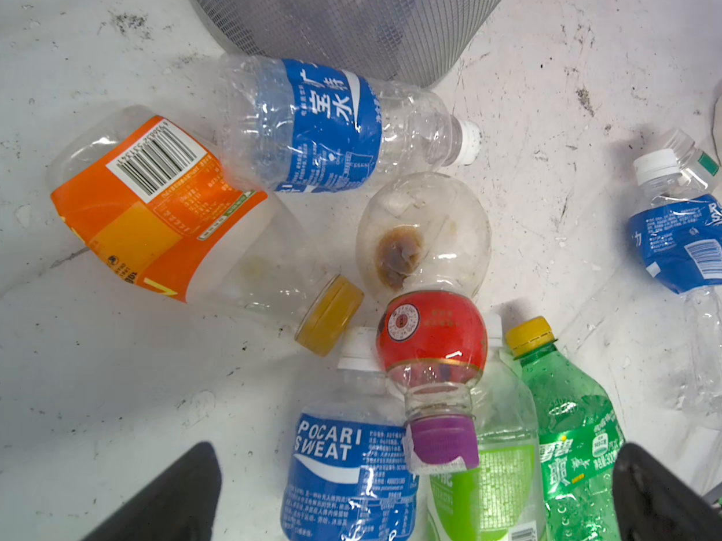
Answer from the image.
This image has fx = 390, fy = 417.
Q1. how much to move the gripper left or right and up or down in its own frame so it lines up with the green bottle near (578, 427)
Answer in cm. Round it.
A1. right by 10 centimeters and down by 10 centimeters

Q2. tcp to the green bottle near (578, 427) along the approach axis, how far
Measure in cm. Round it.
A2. ~10 centimeters

